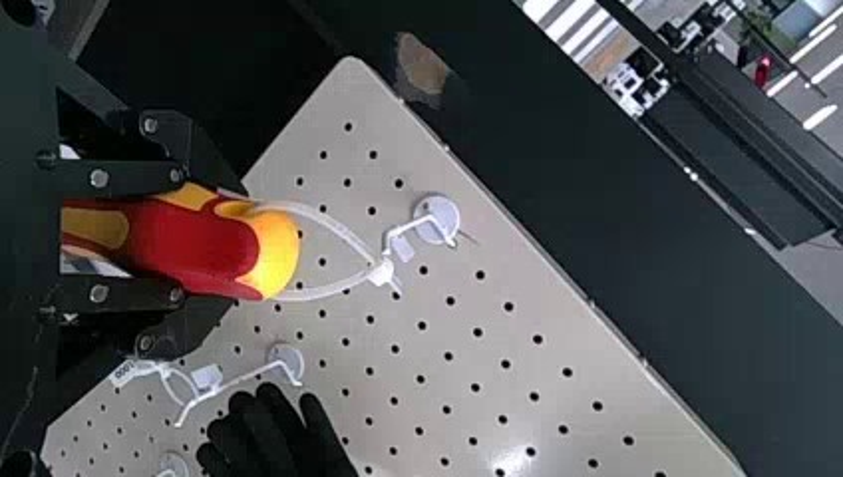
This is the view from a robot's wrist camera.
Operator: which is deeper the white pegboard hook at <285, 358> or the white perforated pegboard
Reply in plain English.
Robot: I think the white pegboard hook.
